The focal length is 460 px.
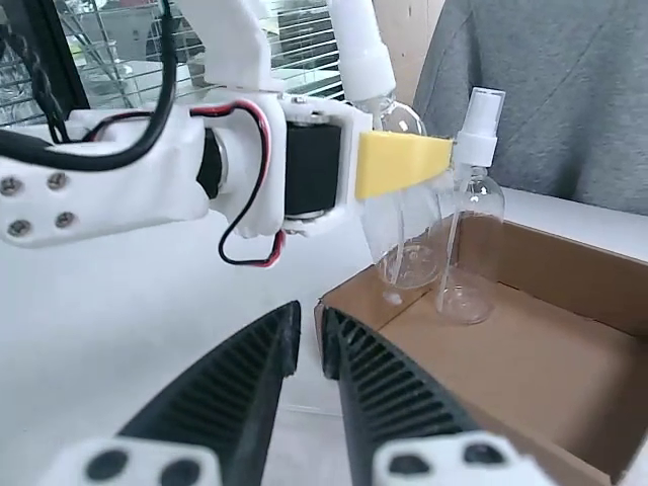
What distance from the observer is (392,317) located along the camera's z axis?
0.339 metres

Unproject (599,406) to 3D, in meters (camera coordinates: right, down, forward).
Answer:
(0.153, 0.095, 0.266)

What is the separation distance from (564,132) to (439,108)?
0.468 ft

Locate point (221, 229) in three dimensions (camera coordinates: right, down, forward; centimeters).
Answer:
(-12.1, -1.5, 47.9)

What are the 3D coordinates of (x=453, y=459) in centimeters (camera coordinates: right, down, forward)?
(1.9, 3.6, 7.5)

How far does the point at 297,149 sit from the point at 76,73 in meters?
0.609

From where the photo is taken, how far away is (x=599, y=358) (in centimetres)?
29.6

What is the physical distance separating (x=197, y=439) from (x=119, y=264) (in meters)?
0.393

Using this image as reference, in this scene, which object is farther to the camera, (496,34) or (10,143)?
(496,34)

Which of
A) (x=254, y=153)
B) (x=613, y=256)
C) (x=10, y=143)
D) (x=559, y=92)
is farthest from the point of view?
(x=559, y=92)

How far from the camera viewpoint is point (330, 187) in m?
0.159

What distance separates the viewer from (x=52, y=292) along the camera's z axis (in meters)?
0.403

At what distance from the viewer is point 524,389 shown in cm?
28.1

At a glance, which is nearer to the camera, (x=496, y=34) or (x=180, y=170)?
(x=180, y=170)

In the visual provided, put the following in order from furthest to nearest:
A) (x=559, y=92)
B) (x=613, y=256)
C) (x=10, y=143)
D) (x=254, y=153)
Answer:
1. (x=559, y=92)
2. (x=613, y=256)
3. (x=254, y=153)
4. (x=10, y=143)

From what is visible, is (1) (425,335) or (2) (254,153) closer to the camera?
(2) (254,153)

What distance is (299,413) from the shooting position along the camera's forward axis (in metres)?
0.275

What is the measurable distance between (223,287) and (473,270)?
0.207 metres

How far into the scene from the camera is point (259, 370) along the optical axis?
0.339ft

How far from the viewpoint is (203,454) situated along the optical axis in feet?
0.241

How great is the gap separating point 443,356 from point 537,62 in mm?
326

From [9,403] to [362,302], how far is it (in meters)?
0.240

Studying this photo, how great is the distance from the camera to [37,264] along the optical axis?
44.2 centimetres
